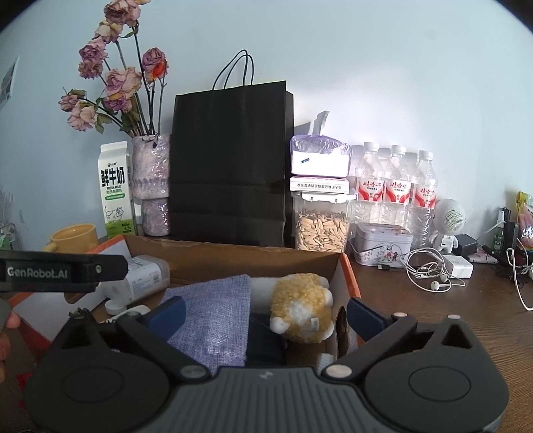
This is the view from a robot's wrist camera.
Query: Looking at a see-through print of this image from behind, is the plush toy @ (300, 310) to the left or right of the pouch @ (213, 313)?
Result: left
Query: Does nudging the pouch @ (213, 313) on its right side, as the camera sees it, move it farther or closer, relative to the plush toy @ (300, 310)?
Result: farther
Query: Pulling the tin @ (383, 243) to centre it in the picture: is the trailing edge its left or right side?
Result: right
